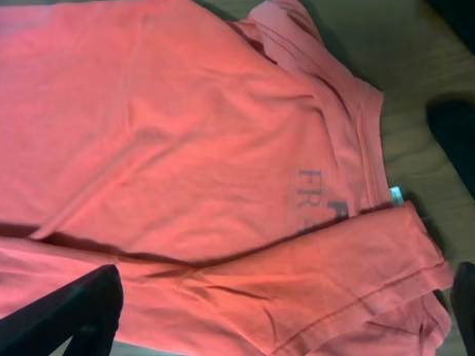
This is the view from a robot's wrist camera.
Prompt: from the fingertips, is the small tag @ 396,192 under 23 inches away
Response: yes

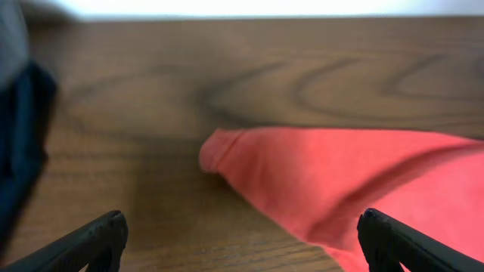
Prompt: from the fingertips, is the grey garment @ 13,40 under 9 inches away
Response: yes

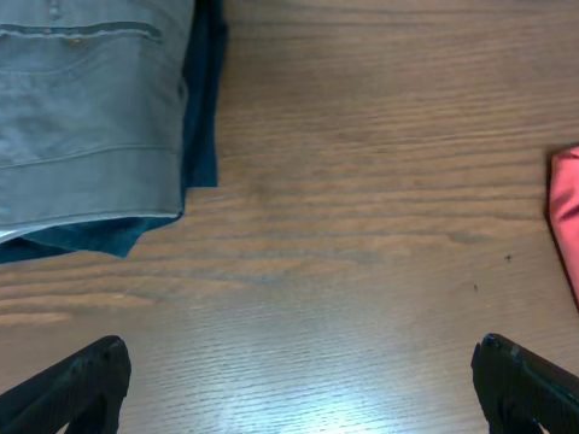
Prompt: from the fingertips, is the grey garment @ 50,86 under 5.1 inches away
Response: no

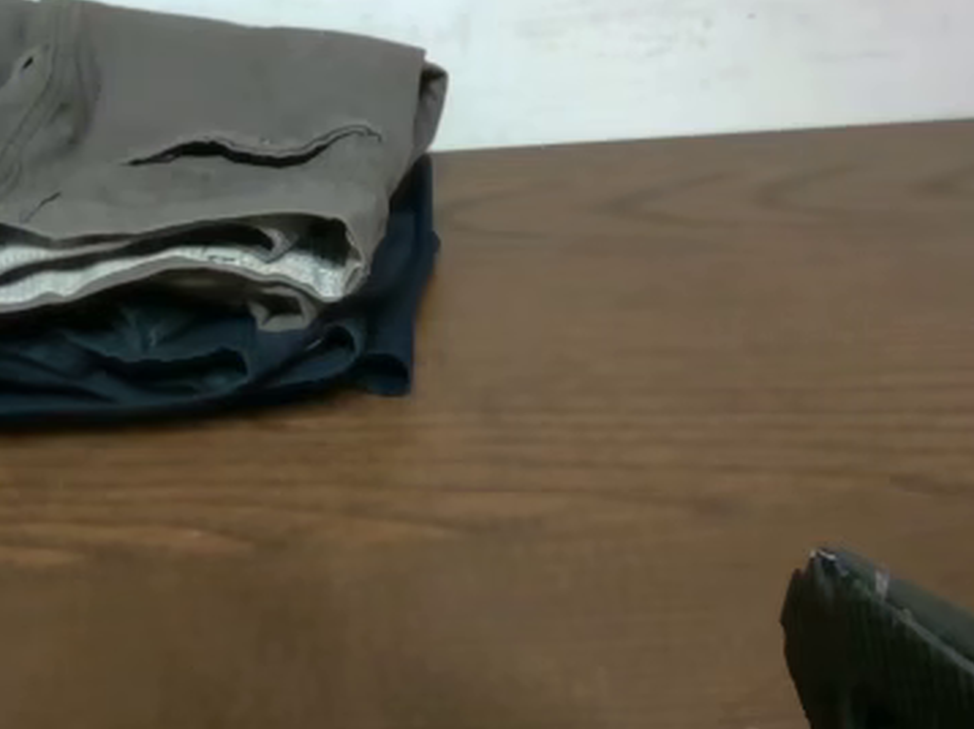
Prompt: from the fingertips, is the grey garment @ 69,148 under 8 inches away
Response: no

